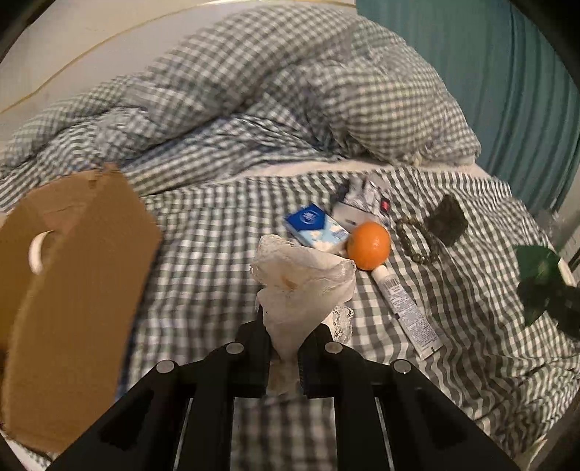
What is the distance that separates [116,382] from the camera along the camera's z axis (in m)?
0.124

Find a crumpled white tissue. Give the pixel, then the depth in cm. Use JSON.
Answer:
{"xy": [302, 283], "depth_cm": 8.9}

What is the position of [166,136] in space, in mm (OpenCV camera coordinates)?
(-214, -178, 329)

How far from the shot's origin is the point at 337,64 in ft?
1.025

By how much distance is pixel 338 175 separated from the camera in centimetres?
40.5

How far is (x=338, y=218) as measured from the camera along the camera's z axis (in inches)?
11.51

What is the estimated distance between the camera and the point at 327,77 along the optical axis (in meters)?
0.310

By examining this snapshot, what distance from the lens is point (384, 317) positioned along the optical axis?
21.1cm

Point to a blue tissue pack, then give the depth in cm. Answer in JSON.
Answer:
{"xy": [315, 226], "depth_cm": 28.1}

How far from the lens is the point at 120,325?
0.501 ft

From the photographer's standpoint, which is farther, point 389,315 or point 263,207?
point 263,207

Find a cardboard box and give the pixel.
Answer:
(75, 290)

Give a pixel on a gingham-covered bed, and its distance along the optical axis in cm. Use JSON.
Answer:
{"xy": [203, 224], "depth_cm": 31.1}

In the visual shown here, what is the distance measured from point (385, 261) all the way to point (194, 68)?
1.250ft

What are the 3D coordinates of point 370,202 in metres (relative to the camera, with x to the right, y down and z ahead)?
(0.115, -0.047, 0.305)

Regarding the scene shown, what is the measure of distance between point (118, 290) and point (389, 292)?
27.3 centimetres

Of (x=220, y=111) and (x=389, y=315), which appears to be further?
(x=220, y=111)

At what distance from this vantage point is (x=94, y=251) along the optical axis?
0.139m

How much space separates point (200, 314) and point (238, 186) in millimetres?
227

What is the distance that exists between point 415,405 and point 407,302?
7.54 inches

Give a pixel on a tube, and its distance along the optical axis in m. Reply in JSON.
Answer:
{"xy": [405, 312], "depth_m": 0.204}

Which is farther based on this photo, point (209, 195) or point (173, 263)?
point (209, 195)
